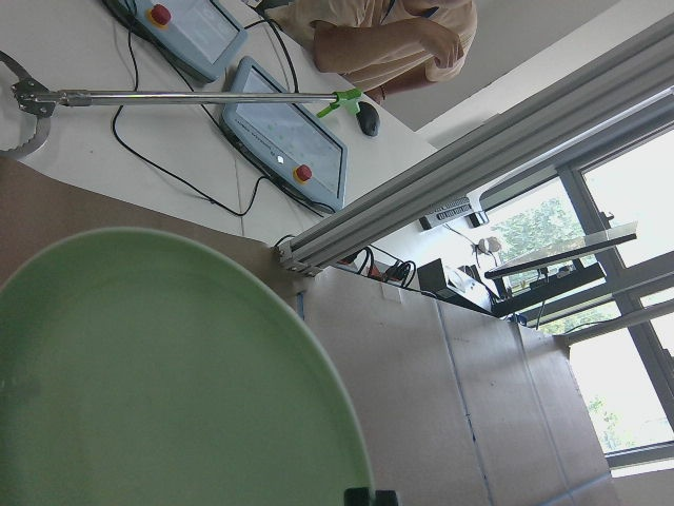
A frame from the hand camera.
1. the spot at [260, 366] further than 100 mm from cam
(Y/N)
Y
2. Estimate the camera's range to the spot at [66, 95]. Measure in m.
0.581 m
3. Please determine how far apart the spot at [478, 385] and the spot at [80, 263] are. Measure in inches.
34.6 in
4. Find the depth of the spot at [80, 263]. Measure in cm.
20.4 cm
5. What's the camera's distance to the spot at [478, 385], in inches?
37.5 in
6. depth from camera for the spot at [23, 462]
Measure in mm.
211 mm
